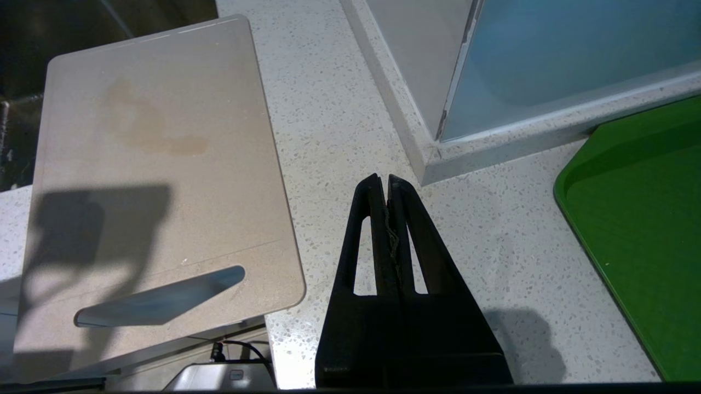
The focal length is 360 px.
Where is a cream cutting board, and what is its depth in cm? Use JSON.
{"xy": [153, 164], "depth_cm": 39.8}
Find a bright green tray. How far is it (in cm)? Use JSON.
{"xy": [640, 218], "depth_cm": 34.2}
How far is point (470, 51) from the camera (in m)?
0.236
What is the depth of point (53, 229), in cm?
37.1
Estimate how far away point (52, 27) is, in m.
0.651
